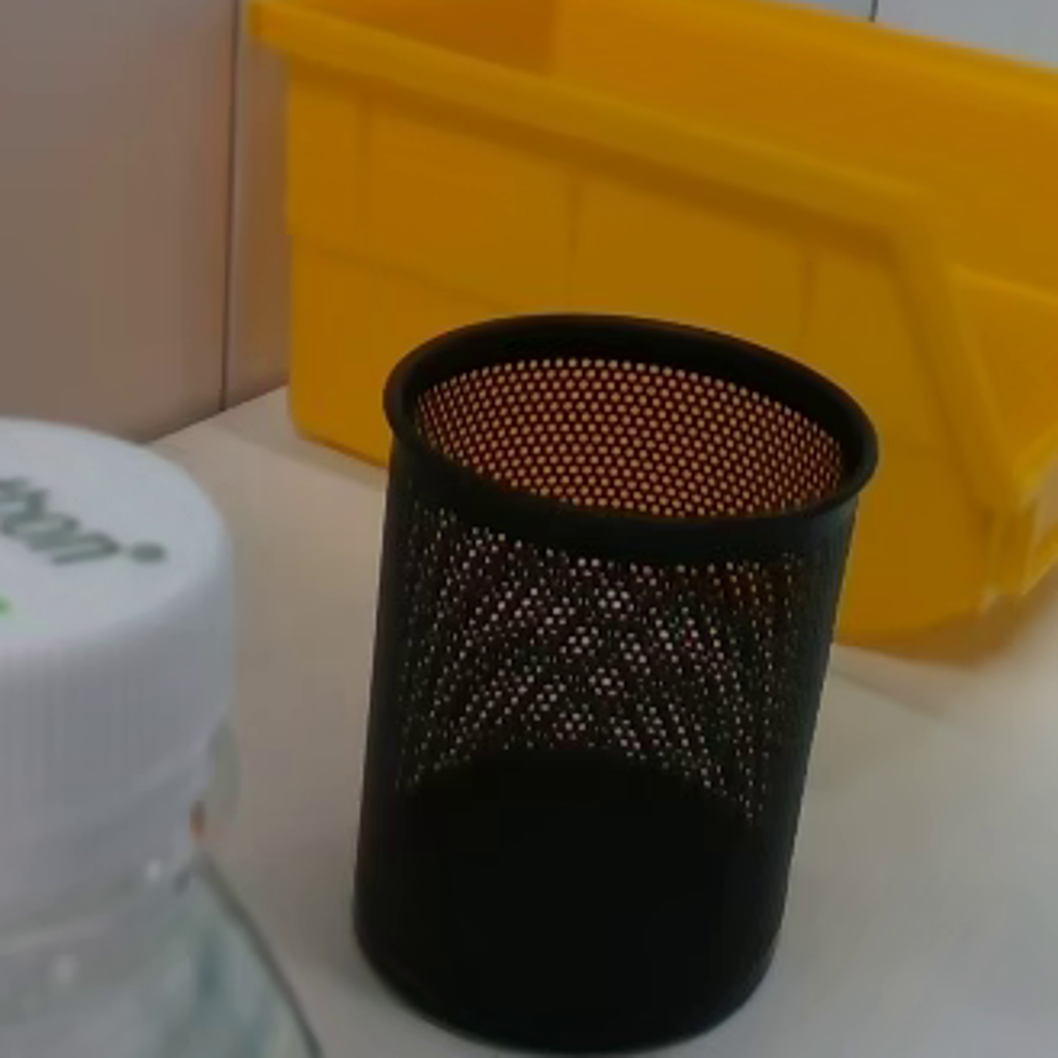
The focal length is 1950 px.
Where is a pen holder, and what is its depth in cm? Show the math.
Location: (554, 847)
Edge pixels: (591, 1049), (636, 324)
Apparent span = √((636 − 591)² + (1049 − 324)²) = 726 px
Physical span ≈ 12.7 cm
Distance = focal length × physical span ÷ apparent span = 1950 × 12.7 ÷ 726 = 34.1 cm
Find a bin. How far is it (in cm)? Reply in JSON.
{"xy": [561, 130], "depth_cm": 44.3}
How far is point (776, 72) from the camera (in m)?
0.56
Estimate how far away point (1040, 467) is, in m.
0.43
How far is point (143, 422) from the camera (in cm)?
51.1
